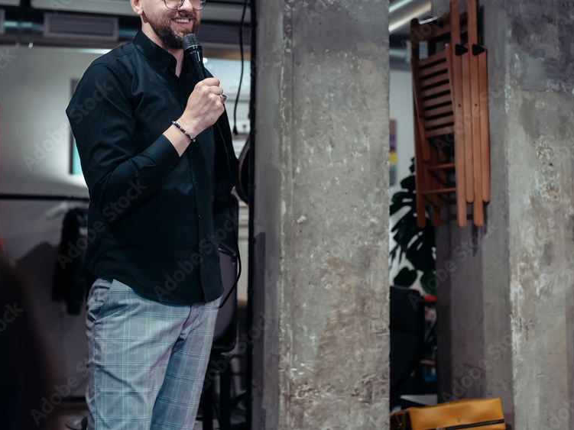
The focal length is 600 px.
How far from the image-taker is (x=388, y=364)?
98.4 inches

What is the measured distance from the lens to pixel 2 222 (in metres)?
5.38

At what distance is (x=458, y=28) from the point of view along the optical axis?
10.5 ft

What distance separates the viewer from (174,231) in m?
1.43

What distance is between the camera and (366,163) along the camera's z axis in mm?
2580

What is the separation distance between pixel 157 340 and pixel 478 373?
2.15 meters

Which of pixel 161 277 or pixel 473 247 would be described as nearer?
pixel 161 277

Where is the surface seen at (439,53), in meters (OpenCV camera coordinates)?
(0.85, -0.90, 3.38)

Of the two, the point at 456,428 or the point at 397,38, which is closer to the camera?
the point at 456,428

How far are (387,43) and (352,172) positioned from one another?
617 millimetres

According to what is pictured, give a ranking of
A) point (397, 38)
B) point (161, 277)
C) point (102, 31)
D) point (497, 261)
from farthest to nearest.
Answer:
point (397, 38) → point (102, 31) → point (497, 261) → point (161, 277)

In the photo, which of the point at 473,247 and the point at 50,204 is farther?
the point at 50,204

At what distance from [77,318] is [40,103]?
6.97 feet

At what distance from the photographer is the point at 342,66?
257 cm

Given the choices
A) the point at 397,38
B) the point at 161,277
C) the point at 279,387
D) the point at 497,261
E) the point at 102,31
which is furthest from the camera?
the point at 397,38

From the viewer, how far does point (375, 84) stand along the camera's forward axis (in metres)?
2.62

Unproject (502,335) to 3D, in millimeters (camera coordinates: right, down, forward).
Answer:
(1019, 572, 2889)

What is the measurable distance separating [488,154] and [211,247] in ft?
6.45

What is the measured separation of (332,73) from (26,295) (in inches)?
127

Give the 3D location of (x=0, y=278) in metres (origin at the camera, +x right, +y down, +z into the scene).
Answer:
(-2.06, 0.46, 4.28)

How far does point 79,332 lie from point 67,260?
0.79m

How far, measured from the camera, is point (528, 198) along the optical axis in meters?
2.91

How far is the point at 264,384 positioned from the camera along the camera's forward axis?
8.39ft
